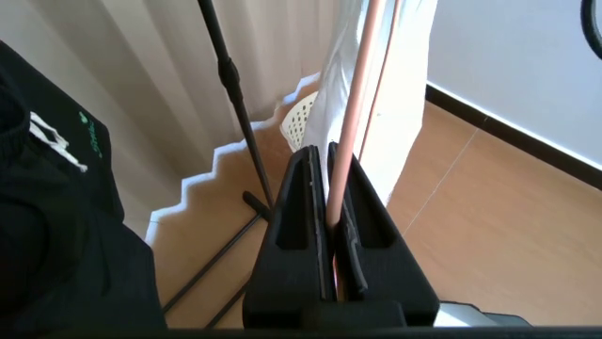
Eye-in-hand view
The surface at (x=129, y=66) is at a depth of 85cm.
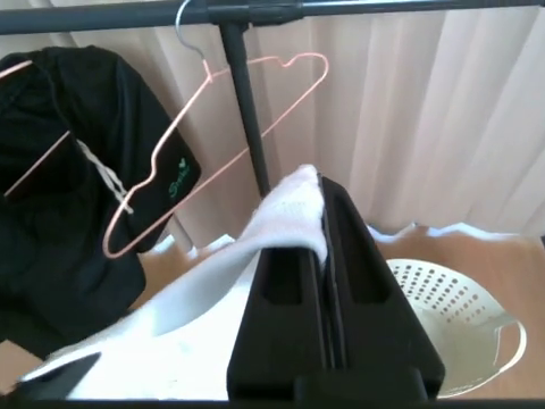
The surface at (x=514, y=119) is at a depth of 93cm.
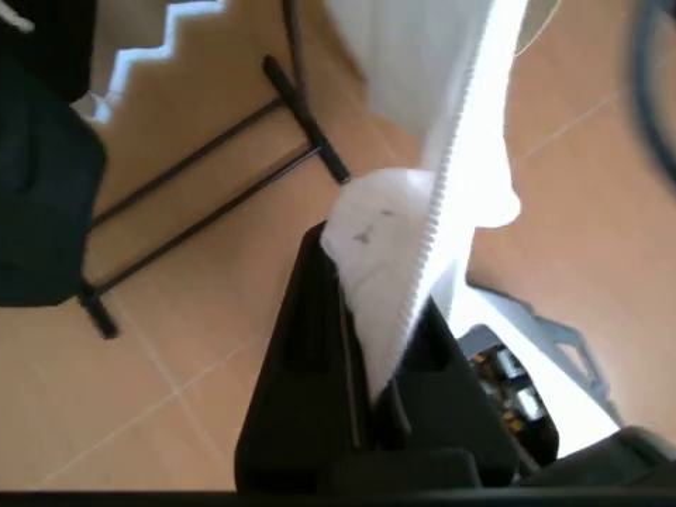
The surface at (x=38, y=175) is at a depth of 52cm.
